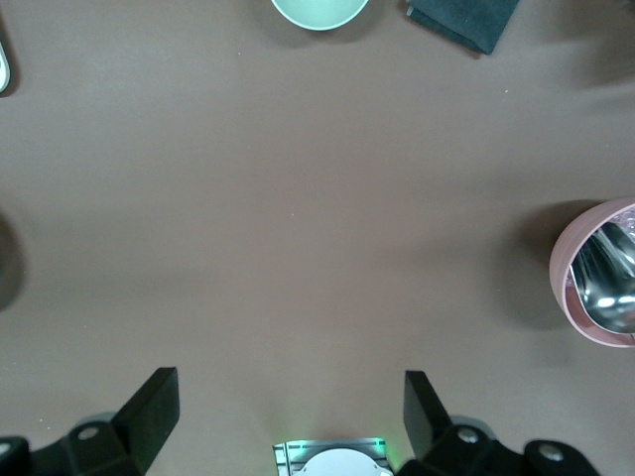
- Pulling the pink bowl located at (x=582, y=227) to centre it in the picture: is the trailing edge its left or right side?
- Right
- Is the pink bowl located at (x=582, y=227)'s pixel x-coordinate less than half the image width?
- No
